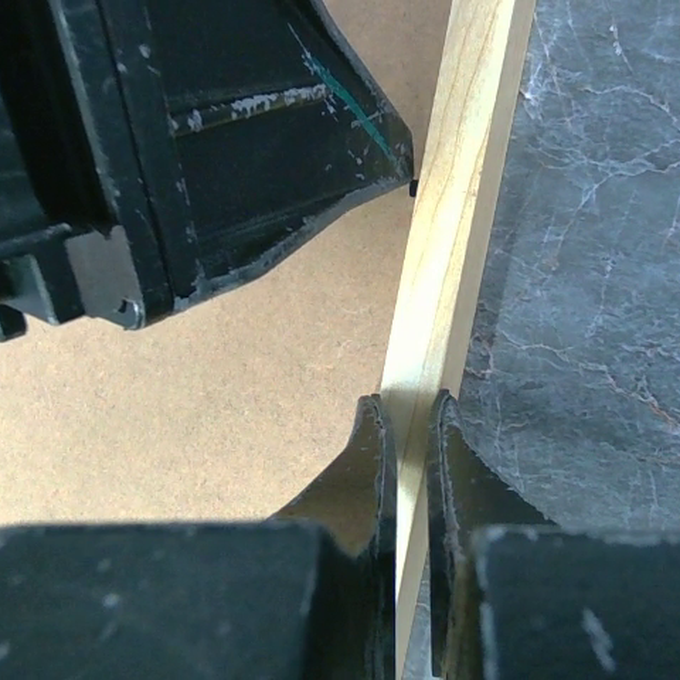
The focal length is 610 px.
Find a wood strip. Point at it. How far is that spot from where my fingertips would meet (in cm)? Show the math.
Where the fingertips would meet: at (416, 411), depth ≈ 15.0 cm
Wood strip: at (465, 106), depth ≈ 14.1 cm
Ahead = object depth - fingertip depth = 14.1 - 15.0 = -0.9 cm
Right of the fingertips ≈ 1.1 cm
Down from the fingertips ≈ -7.1 cm
Distance = √(ahead² + right² + down²) = √((-0.9)² + 1.1² + (-7.1)²) = 7.2 cm
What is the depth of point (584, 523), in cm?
14.6
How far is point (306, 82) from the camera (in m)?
0.11
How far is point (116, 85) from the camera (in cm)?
6.8
